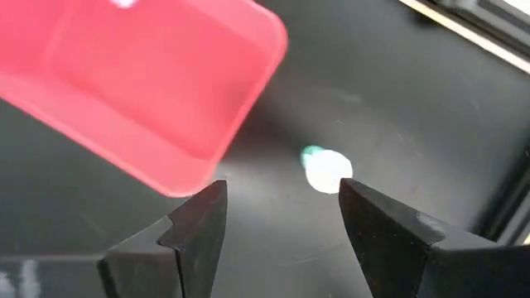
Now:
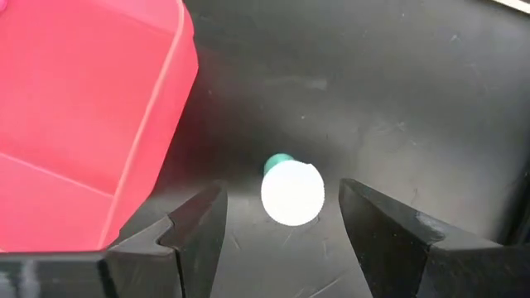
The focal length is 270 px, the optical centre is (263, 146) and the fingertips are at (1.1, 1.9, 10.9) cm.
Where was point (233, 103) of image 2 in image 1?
[285, 103]
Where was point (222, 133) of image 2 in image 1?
[274, 124]
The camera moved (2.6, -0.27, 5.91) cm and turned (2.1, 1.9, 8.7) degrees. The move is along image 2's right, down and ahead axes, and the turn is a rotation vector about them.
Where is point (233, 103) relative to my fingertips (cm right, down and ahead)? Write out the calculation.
In image 1: (285, 103)
Lens distortion: small
Corrected for the turn = (285, 103) rotated by (-2.1, -1.9, -8.7) degrees = (270, 111)
Parallax in x = 270 - 233 = 37 px
Pixels from centre = 270 - 263 = 7 px
Depth = (focal length · move right - pixels from centre · move ahead) / parallax = (270 · 2.6 - 7 · 5.91) / 37 = (702 - 41.37) / 37 = 660.63 / 37 = 17.9 cm
Right of the camera = (x - centre x) · depth / focal length = (233 - 263) · 17.9 / 270 = -2.0 cm
Down from the camera = (y - centre y) · depth / focal length = (103 - 146) · 17.9 / 270 = -2.9 cm
From the fingertips = (right, down, depth) - fingertips = (-2.0, -2.9, 17.9) - (1.1, 1.9, 10.9) = (-3.1, -4.8, 7.0) cm
Is that point where the fingertips would close? no
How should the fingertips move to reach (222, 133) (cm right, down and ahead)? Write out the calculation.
In image 1: (274, 124)
Lens distortion: small
Corrected for the turn = (274, 124) rotated by (-2.1, -1.9, -8.7) degrees = (262, 133)
Parallax in x = 262 - 222 = 40 px
Pixels from centre = 262 - 263 = -1 px
Depth = (focal length · move right - pixels from centre · move ahead) / parallax = (270 · 2.6 - (-1) · 5.91) / 40 = (702 - (-5.91)) / 40 = 707.91 / 40 = 17.7 cm
Right of the camera = (x - centre x) · depth / focal length = (222 - 263) · 17.7 / 270 = -2.7 cm
Down from the camera = (y - centre y) · depth / focal length = (133 - 146) · 17.7 / 270 = -0.9 cm
From the fingertips = (right, down, depth) - fingertips = (-2.7, -0.9, 17.7) - (1.1, 1.9, 10.9) = (-3.8, -2.8, 6.8) cm
Is that point where the fingertips would close? no
